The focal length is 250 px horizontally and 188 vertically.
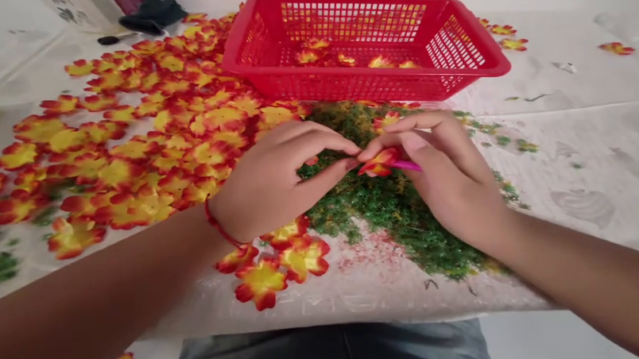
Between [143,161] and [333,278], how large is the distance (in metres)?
0.274

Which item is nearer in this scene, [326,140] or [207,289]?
[326,140]

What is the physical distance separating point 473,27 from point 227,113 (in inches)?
14.29

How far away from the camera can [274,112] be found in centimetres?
29.3

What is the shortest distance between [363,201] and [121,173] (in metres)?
0.274

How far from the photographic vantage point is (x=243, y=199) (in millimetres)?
206

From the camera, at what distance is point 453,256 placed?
270 millimetres

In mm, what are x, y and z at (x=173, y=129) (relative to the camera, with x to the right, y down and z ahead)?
(-192, -87, 318)

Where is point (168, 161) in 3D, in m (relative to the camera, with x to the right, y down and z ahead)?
(-0.179, -0.030, 0.298)

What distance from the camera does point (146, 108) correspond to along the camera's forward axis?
0.339 meters

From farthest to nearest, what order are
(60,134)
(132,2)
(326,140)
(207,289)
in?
(132,2)
(60,134)
(207,289)
(326,140)

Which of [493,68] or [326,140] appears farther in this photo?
[493,68]

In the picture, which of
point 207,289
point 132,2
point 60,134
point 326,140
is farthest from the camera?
point 132,2

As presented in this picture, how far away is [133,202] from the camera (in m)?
0.283

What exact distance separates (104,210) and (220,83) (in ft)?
0.772

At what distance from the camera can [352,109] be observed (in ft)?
1.067

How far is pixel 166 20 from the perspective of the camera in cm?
42.4

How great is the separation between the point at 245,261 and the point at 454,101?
398 millimetres

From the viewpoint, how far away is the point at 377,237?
28.3 centimetres

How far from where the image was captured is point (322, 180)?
0.219 meters

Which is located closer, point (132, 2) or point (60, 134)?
point (60, 134)

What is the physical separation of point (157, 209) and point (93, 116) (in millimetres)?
213

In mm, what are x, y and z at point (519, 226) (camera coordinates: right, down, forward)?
(152, 46, 201)
